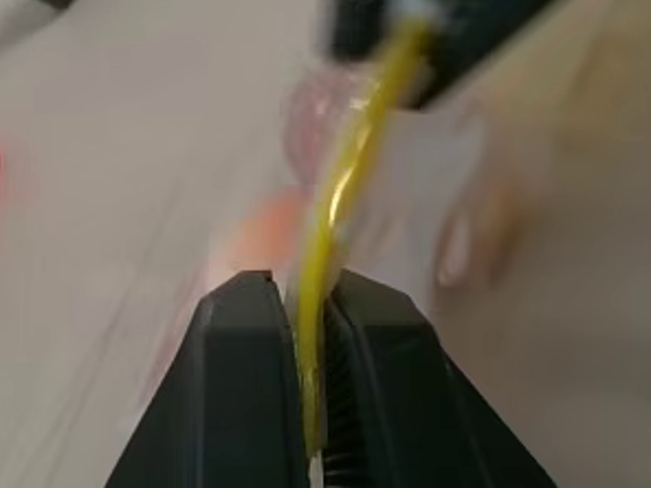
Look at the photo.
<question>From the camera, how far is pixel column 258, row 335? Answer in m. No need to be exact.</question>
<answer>0.08 m.</answer>
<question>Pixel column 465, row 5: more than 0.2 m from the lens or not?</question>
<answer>No.</answer>
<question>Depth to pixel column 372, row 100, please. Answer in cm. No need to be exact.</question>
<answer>9 cm.</answer>
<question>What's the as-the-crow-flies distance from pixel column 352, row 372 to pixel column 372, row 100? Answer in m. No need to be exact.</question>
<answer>0.03 m.</answer>
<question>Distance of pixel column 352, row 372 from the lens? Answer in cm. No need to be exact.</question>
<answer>8 cm.</answer>
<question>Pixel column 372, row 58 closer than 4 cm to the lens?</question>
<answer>No.</answer>
